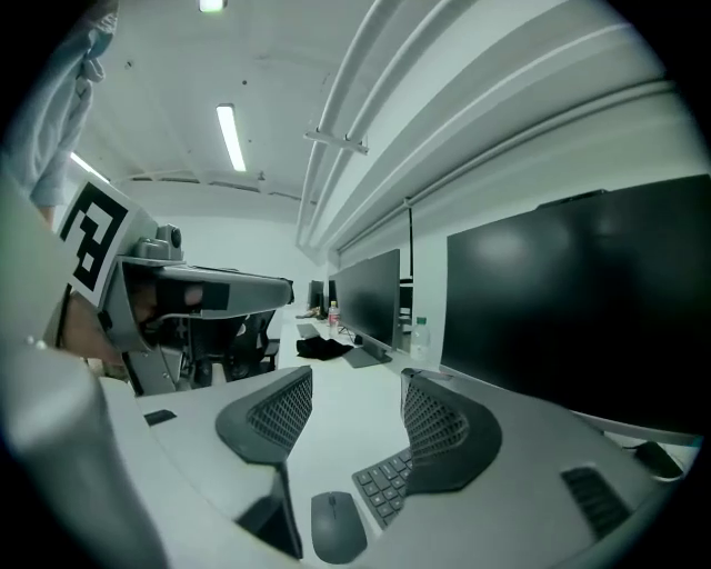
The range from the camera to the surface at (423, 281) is 1.04 m.
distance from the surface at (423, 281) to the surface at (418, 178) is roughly 0.66 m
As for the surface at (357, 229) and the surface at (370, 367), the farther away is the surface at (357, 229).
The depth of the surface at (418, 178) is 0.92 m.
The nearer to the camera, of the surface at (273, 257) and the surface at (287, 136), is the surface at (287, 136).
